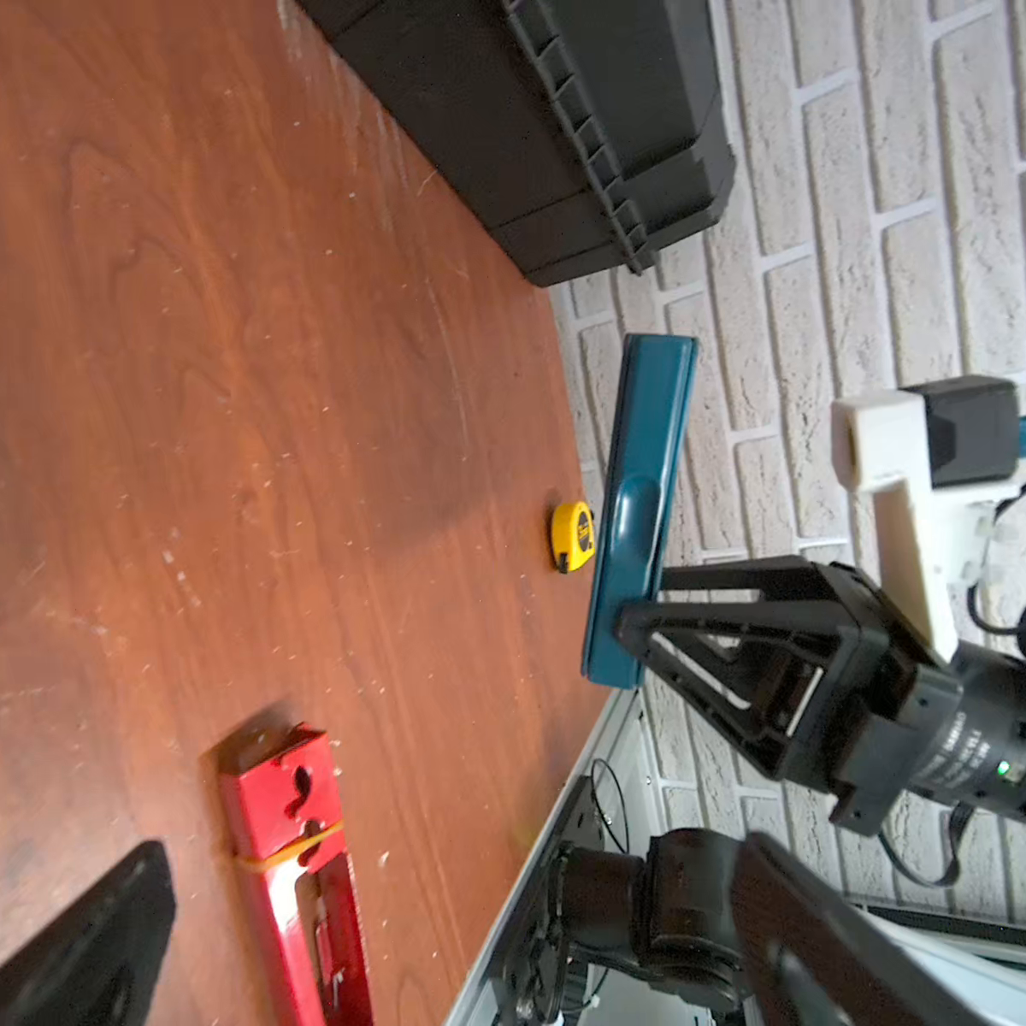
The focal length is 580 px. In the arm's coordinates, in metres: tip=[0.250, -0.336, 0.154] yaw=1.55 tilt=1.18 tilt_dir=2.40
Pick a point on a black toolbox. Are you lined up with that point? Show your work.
Black toolbox: at (560, 101)
Spot straight below the gripper: (40, 794)
Offset right in the image ≈ 0.165 m
Offset up in the image ≈ 0.353 m
Image right, in the arm's axes = (cos(yaw), sin(yaw)) = (cos(1.55), sin(1.55)) = (0.021, 1.000)
Image up, in the arm's axes = (-sin(yaw), cos(yaw)) = (-1.000, 0.021)
Move = offset right * image right + offset up * image up = 0.165 * (0.021, 1.000) + 0.353 * (-1.000, 0.021) = (-0.350, 0.172) m
New position = tip + move = (0.250, -0.336) + (-0.350, 0.172) = (-0.100, -0.164) m
Distance to move = sqrt((-0.350)^2 + 0.172^2) = 0.390 m
Lined up (within 0.02 m)? 0.390 >= 0.02, so no
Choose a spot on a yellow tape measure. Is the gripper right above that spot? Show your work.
Yellow tape measure: at (571, 518)
Spot straight below the gripper: (40, 794)
Offset right in the image ≈ 0.374 m
Offset up in the image ≈ 0.176 m
Image right, in the arm's axes = (cos(yaw), sin(yaw)) = (cos(1.55), sin(1.55)) = (0.021, 1.000)
Image up, in the arm's axes = (-sin(yaw), cos(yaw)) = (-1.000, 0.021)
Move = offset right * image right + offset up * image up = 0.374 * (0.021, 1.000) + 0.176 * (-1.000, 0.021) = (-0.168, 0.378) m
New position = tip + move = (0.250, -0.336) + (-0.168, 0.378) = (0.082, 0.042) m
Distance to move = sqrt((-0.168)^2 + 0.378^2) = 0.414 m
Lined up (within 0.02 m)? 0.414 >= 0.02, so no
